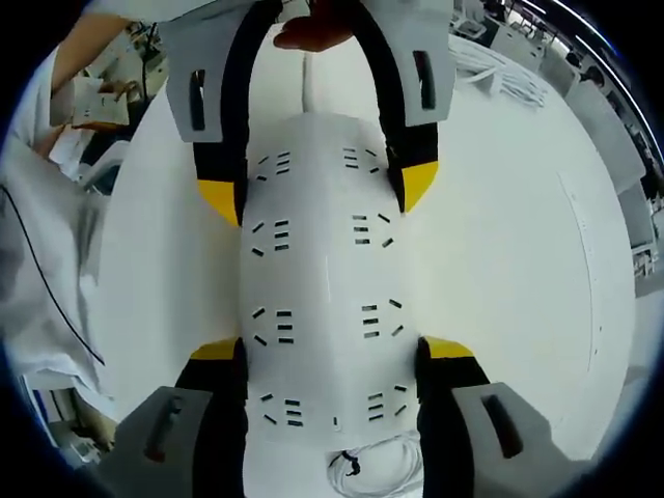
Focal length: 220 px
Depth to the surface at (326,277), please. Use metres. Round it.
Approximately 0.10 metres.
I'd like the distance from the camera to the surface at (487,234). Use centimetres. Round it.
14 centimetres or so.
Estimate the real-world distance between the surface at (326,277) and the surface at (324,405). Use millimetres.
approx 62 millimetres
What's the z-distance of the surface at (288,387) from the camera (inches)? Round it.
Around 3 inches.
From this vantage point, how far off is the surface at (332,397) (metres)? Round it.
The surface at (332,397) sits about 0.08 metres away.
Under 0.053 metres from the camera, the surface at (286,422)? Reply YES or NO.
NO
